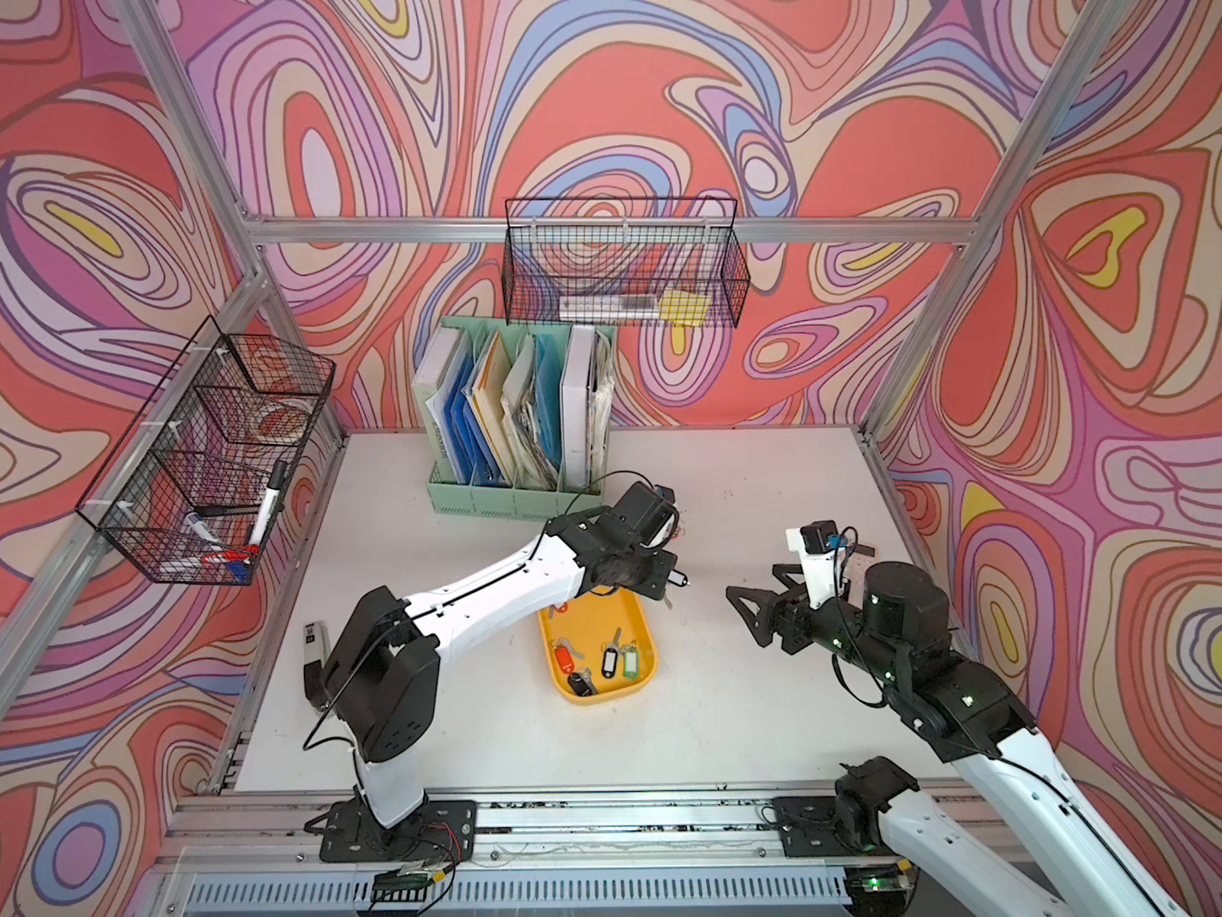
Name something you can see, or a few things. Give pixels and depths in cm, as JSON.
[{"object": "documents and folders", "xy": [505, 410], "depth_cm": 94.4}]
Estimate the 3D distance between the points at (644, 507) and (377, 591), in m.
0.30
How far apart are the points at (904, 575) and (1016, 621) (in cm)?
48.7
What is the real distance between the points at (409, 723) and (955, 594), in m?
0.98
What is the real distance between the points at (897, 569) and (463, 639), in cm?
41.9
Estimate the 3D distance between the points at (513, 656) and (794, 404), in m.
0.81
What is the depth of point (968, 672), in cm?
51.2
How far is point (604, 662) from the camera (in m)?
0.90
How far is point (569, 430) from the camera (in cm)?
100.0
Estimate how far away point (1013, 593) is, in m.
0.86
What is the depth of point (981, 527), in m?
0.93
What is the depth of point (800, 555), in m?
0.62
